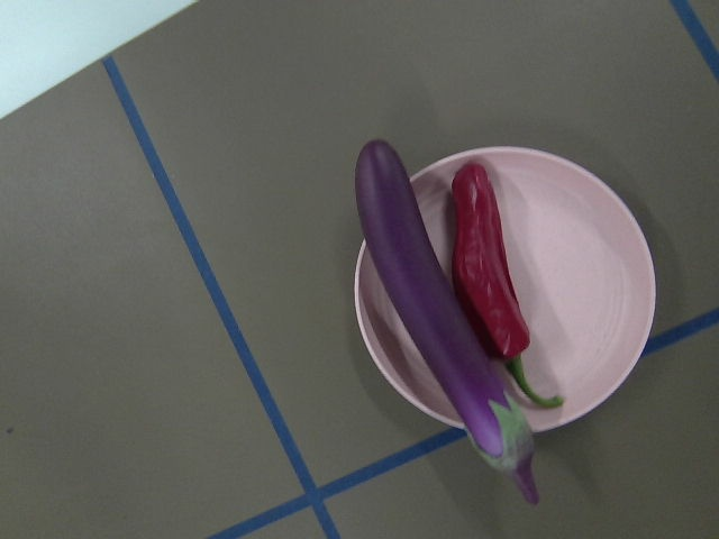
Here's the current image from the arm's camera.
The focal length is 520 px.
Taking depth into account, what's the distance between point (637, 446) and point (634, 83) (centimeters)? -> approx 25.8 centimeters
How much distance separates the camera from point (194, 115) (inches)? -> Maybe 16.4 inches.
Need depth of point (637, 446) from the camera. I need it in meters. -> It's roughly 0.368 meters from the lens.
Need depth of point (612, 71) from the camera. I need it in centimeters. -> Estimated at 37.5 centimeters.
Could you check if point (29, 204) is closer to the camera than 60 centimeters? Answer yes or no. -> yes
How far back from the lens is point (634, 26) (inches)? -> Roughly 14.7 inches from the viewpoint.
